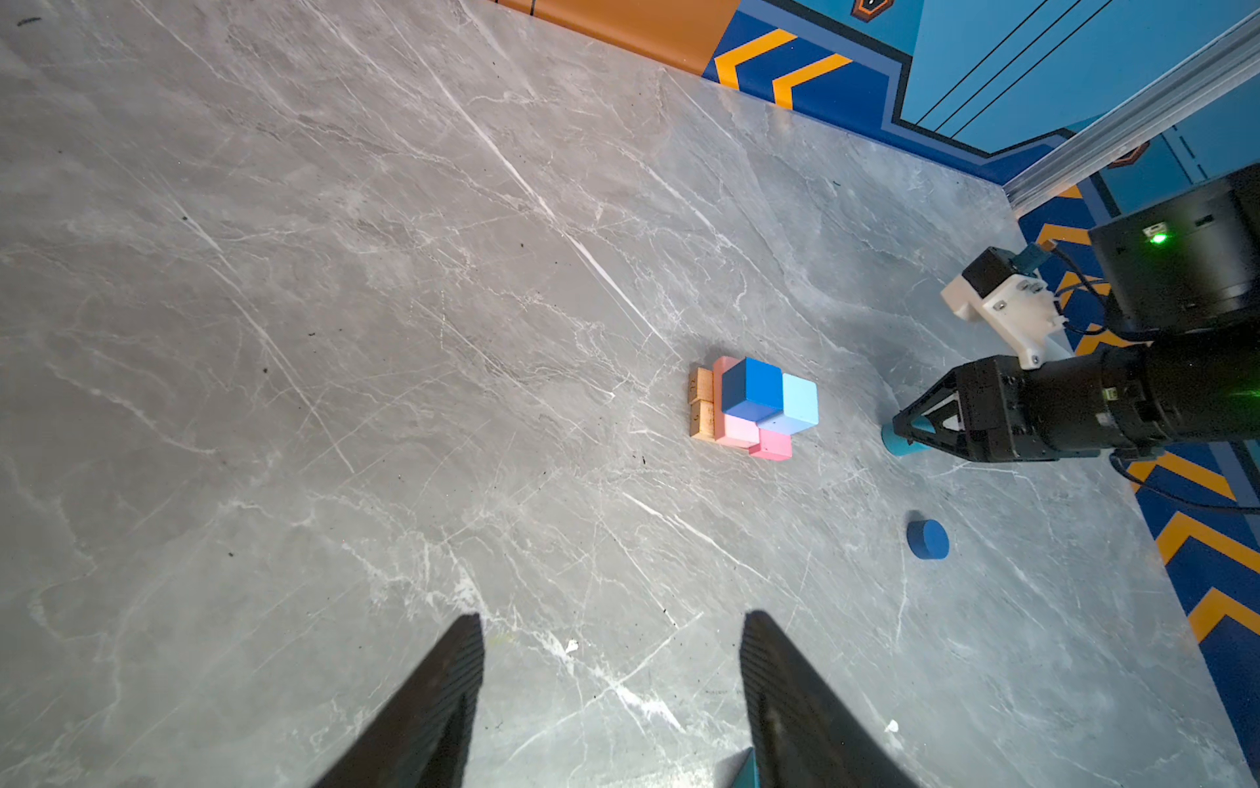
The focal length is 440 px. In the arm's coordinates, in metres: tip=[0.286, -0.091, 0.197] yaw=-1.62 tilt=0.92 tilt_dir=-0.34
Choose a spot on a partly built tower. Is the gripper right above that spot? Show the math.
Partly built tower: pixel (753, 406)
Going straight down, the gripper lands at: (495, 607)
Error right in the picture ≈ 0.152 m
Error up in the picture ≈ 0.114 m
Picture right, in the arm's axes = (cos(yaw), sin(yaw)) = (cos(-1.62), sin(-1.62)) = (-0.049, -0.999)
Picture up, in the arm's axes = (-sin(yaw), cos(yaw)) = (0.999, -0.049)
Move = error right × picture right + error up × picture up = 0.152 × (-0.049, -0.999) + 0.114 × (0.999, -0.049) = (0.106, -0.157) m
Target = tip + move = (0.286, -0.091) + (0.106, -0.157) = (0.392, -0.248) m
Distance to move = √(0.106² + (-0.157)²) = 0.189 m
Lined up (within 0.02 m)? 0.189 ≥ 0.02, so no
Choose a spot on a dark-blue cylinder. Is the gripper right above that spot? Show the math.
Dark-blue cylinder: pixel (927, 539)
Going straight down, the gripper lands at: (495, 607)
Error right in the picture ≈ 0.348 m
Error up in the picture ≈ 0.041 m
Picture right, in the arm's axes = (cos(yaw), sin(yaw)) = (cos(-1.62), sin(-1.62)) = (-0.049, -0.999)
Picture up, in the arm's axes = (-sin(yaw), cos(yaw)) = (0.999, -0.049)
Move = error right × picture right + error up × picture up = 0.348 × (-0.049, -0.999) + 0.041 × (0.999, -0.049) = (0.024, -0.350) m
Target = tip + move = (0.286, -0.091) + (0.024, -0.350) = (0.310, -0.441) m
Distance to move = √(0.024² + (-0.350)²) = 0.351 m
Lined up (within 0.02 m)? 0.351 ≥ 0.02, so no
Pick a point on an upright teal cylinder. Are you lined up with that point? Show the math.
Upright teal cylinder: pixel (896, 440)
Going straight down, the gripper lands at: (495, 607)
Error right in the picture ≈ 0.340 m
Error up in the picture ≈ 0.121 m
Picture right, in the arm's axes = (cos(yaw), sin(yaw)) = (cos(-1.62), sin(-1.62)) = (-0.049, -0.999)
Picture up, in the arm's axes = (-sin(yaw), cos(yaw)) = (0.999, -0.049)
Move = error right × picture right + error up × picture up = 0.340 × (-0.049, -0.999) + 0.121 × (0.999, -0.049) = (0.104, -0.346) m
Target = tip + move = (0.286, -0.091) + (0.104, -0.346) = (0.390, -0.437) m
Distance to move = √(0.104² + (-0.346)²) = 0.361 m
Lined up (within 0.02 m)? 0.361 ≥ 0.02, so no
